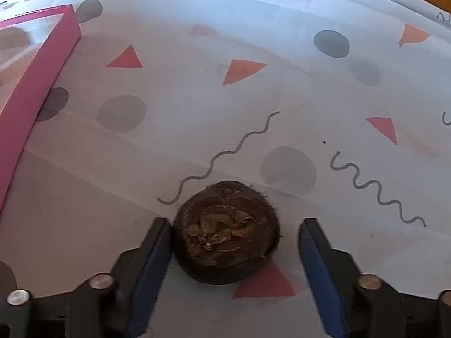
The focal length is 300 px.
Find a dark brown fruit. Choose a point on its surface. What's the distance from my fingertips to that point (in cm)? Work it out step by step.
Where the fingertips would meet: pixel (236, 226), depth ≈ 12.9 cm
Dark brown fruit: pixel (226, 231), depth ≈ 10.9 cm
Ahead = object depth - fingertip depth = 10.9 - 12.9 = -2.0 cm
Right of the fingertips ≈ -0.4 cm
Down from the fingertips ≈ -0.3 cm
Total distance = sqrt(ahead^2 + right^2 + down^2) = sqrt((-2.0)^2 + (-0.4)^2 + (-0.3)^2) = 2.1 cm
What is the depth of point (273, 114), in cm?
17.9
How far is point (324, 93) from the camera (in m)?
0.192
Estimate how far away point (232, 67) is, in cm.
20.1
